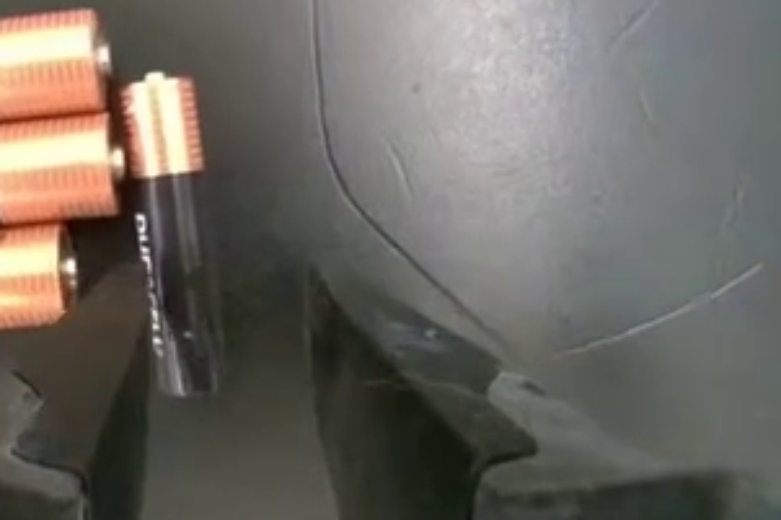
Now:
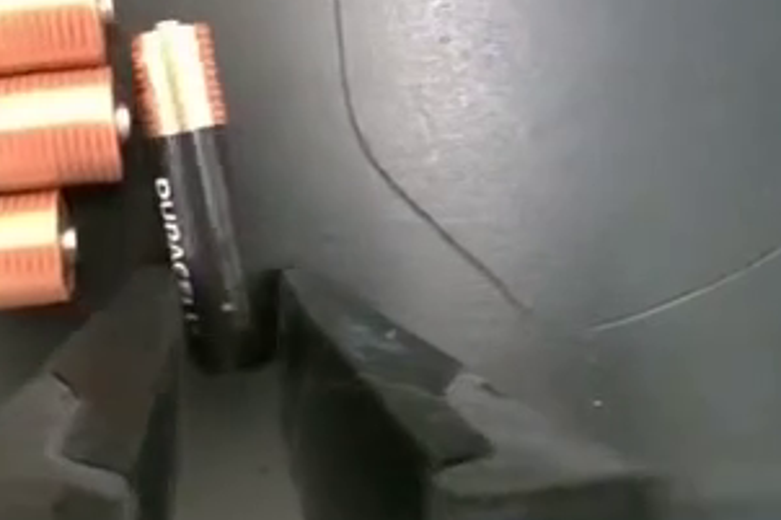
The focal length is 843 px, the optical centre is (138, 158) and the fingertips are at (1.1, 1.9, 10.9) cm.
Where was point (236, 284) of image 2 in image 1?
[200, 313]
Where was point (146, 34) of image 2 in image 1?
[135, 85]
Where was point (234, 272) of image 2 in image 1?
[198, 302]
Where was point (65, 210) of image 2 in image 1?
[67, 241]
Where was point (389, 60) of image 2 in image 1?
[364, 107]
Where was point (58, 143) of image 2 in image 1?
[59, 182]
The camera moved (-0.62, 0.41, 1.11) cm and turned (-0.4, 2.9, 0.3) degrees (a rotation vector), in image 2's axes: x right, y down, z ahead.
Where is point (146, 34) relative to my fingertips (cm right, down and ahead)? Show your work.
Match in image 1: (135, 85)
Lens distortion: small
With the camera's turn undone = (135, 85) rotated by (0.4, -2.9, -0.3) degrees = (92, 79)
Disparity in x = 92 - 146 = -54 px
Pixels from centre = 92 - 138 = -46 px
Depth = (focal length * move right - pixels from centre * move ahead) / disparity = (843 * (-0.62) - (-46) * 1.11) / (-54) = (-522.66 - (-51.06)) / (-54) = -471.6 / (-54) = 8.7 cm
Right of the camera = (x - centre x) * depth / focal length = (146 - 138) * 8.7 / 843 = 0.1 cm
Down from the camera = (y - centre y) * depth / focal length = (34 - 158) * 8.7 / 843 = -1.3 cm
From the fingertips = (right, down, depth) - fingertips = (0.1, -1.3, 8.7) - (1.1, 1.9, 10.9) = (-1.0, -3.2, -2.2) cm
If I closed now, would that point be between the fingertips? no
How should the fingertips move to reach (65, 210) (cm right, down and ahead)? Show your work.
Match in image 1: (67, 241)
Lens distortion: small
With the camera's turn undone = (67, 241) rotated by (0.4, -2.9, -0.3) degrees = (24, 236)
Disparity in x = 24 - 65 = -41 px
Pixels from centre = 24 - 138 = -114 px
Depth = (focal length * move right - pixels from centre * move ahead) / disparity = (843 * (-0.62) - (-114) * 1.11) / (-41) = (-522.66 - (-126.54)) / (-41) = -396.12 / (-41) = 9.7 cm
Right of the camera = (x - centre x) * depth / focal length = (65 - 138) * 9.7 / 843 = -0.8 cm
Down from the camera = (y - centre y) * depth / focal length = (210 - 158) * 9.7 / 843 = 0.6 cm
From the fingertips = (right, down, depth) - fingertips = (-0.8, 0.6, 9.7) - (1.1, 1.9, 10.9) = (-1.9, -1.3, -1.2) cm
If I closed now, would that point be between the fingertips? maybe
